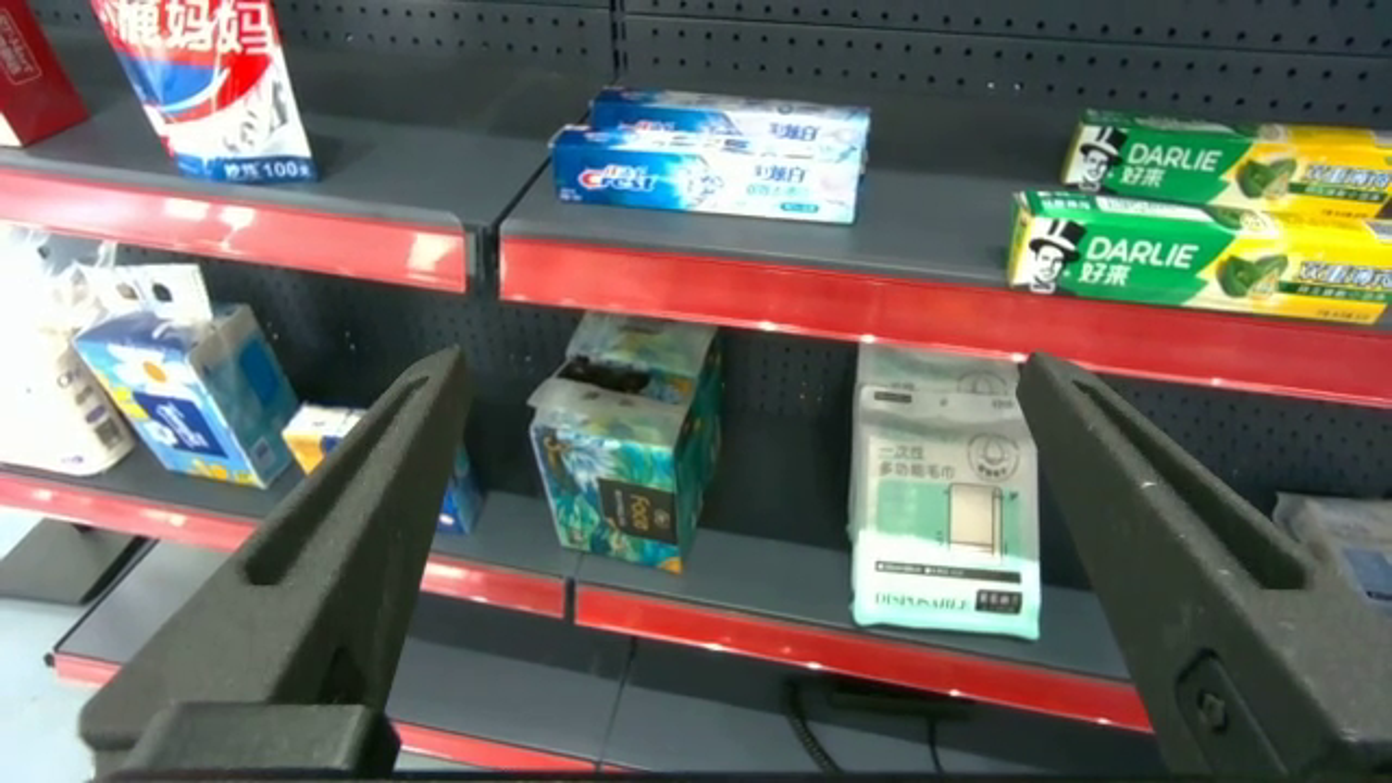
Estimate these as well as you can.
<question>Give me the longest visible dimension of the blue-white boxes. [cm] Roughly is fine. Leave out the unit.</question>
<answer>19</answer>
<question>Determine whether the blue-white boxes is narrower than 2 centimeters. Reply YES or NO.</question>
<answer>NO.</answer>
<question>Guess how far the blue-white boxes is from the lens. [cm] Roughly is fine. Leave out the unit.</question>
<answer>45</answer>
